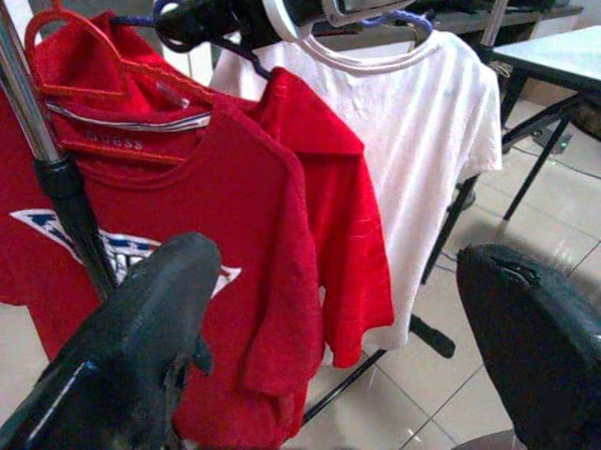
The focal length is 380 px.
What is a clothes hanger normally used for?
It is used to hang up clothes so they stay neat or can dry.
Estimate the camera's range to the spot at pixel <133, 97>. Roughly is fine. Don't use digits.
Thirty centimetres
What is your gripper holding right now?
Nothing
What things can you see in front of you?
Red and white shirts, a hanger, metal poles, a table, and a tiled floor
